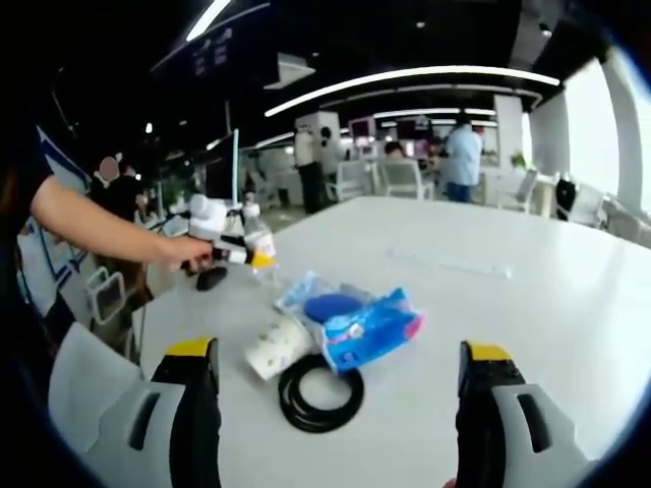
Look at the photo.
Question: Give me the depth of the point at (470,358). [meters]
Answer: 0.069

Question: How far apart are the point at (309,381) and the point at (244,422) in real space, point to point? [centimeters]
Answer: 10.4

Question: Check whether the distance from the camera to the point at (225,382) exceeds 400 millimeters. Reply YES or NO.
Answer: NO

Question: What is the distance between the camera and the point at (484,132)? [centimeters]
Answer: 389.1

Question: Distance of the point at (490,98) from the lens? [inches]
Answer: 131.1

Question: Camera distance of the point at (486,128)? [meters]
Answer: 3.815

